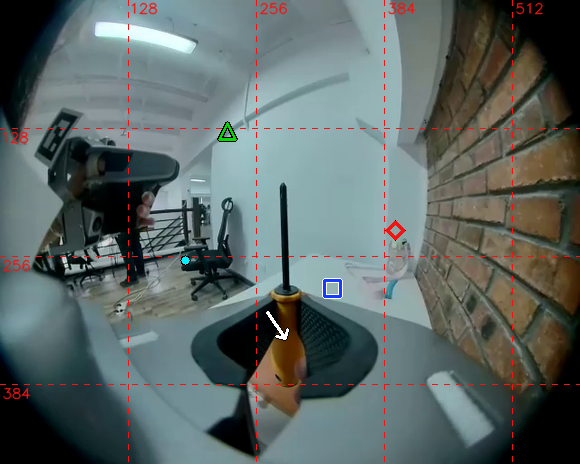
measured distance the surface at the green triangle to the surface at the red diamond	221 cm.
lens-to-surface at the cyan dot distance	135 cm.
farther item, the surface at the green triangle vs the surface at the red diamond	The surface at the green triangle.
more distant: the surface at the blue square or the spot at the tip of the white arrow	The surface at the blue square.
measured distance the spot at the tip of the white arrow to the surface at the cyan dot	176 cm.
